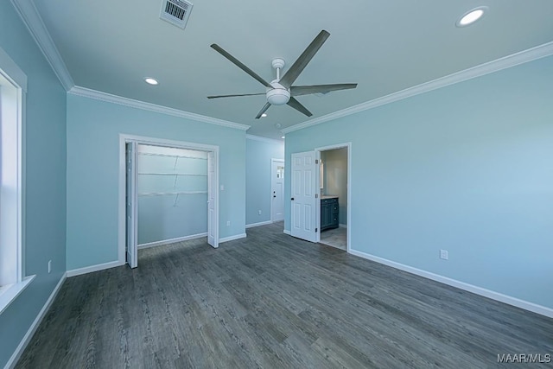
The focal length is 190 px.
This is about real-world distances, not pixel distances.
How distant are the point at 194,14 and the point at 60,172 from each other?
8.88 feet

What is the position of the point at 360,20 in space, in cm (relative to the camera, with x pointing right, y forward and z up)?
(73, 168, 142)

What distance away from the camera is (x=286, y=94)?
1.91 meters

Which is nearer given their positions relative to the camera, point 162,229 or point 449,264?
point 449,264

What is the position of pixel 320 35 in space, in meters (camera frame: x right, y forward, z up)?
(0.32, 1.38, 1.06)

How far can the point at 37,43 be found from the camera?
1854 millimetres

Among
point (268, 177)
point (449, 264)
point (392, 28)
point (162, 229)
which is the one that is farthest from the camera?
point (268, 177)

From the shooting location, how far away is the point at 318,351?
1.62 m

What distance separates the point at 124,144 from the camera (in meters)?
3.26

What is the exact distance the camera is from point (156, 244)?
13.9 feet

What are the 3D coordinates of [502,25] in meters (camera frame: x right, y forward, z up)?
(2.03, 1.74, 1.43)

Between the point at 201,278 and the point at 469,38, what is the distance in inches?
165

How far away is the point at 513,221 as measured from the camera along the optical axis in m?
2.22

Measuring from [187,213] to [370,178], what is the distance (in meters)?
4.12

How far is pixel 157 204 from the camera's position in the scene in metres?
4.33

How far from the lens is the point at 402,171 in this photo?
3.10 meters

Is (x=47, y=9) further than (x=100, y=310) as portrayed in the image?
No

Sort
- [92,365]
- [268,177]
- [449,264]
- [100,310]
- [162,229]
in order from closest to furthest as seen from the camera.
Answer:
[92,365] → [100,310] → [449,264] → [162,229] → [268,177]

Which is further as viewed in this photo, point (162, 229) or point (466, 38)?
point (162, 229)

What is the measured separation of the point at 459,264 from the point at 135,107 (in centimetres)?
548

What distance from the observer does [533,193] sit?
2.11 meters

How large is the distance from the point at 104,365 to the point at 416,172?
13.3 feet

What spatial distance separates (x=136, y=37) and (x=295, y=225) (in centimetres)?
431
